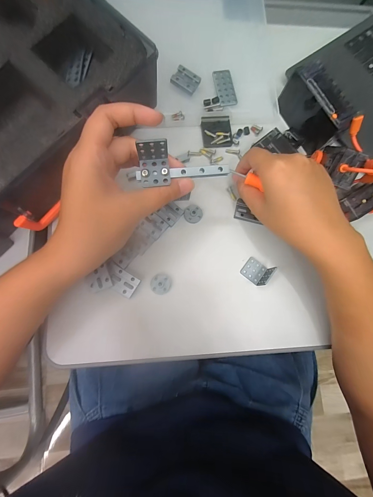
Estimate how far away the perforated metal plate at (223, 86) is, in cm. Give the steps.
Edges: (220, 70), (229, 106)
Real size ≈ 4.8 cm
Apparent size = √((229 - 220)² + (106 - 70)²) = 37 px
Focal length ≈ 240 px
Depth = focal length × real size / apparent size = 240 × 4.8 / 37 = 31.1 cm
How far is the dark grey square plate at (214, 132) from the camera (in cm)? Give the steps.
Edges: (201, 132), (231, 132)
Real size ≈ 3.9 cm
Apparent size = 231 - 201 = 30 px
Depth = focal length × real size / apparent size = 240 × 3.9 / 30 = 31.2 cm
